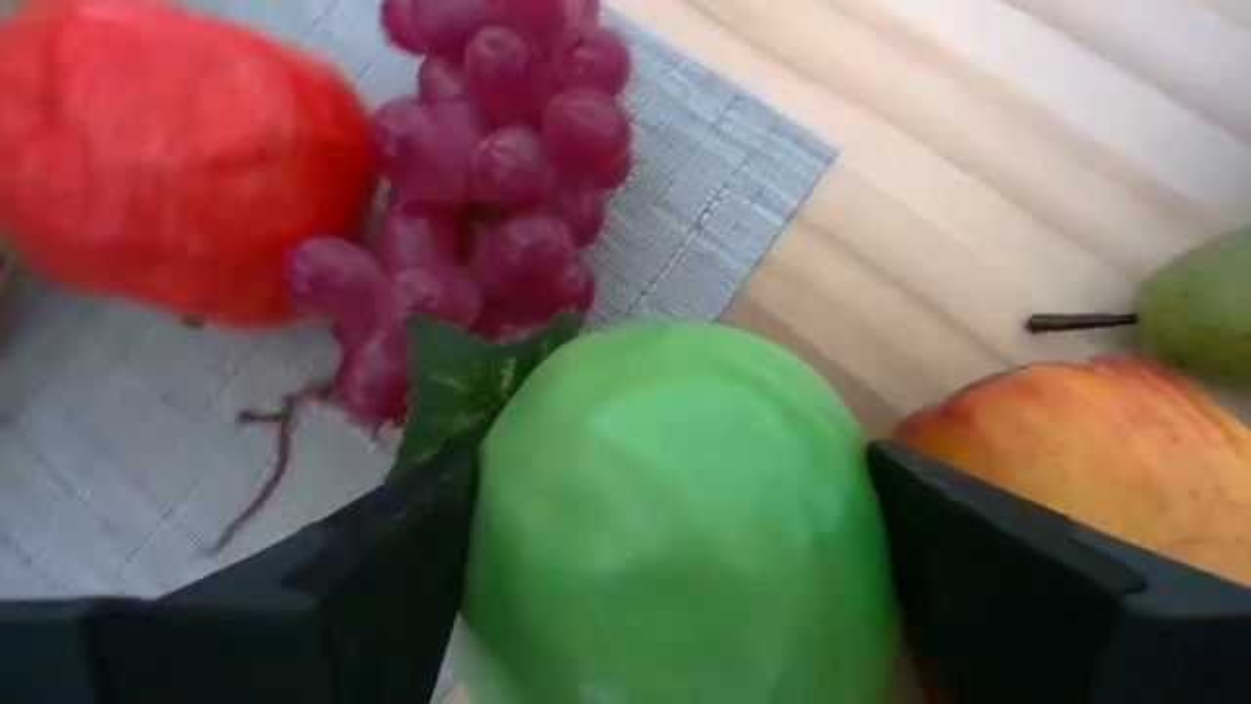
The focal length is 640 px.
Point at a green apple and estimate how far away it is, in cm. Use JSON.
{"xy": [673, 519], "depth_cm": 8.2}
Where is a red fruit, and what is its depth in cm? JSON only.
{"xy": [169, 159], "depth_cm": 11.5}
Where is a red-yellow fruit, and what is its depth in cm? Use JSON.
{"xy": [1085, 460], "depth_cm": 9.8}
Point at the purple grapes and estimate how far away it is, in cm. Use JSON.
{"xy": [479, 186], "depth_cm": 12.8}
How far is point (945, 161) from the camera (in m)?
0.171
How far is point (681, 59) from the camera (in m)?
0.183
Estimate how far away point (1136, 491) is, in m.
0.094
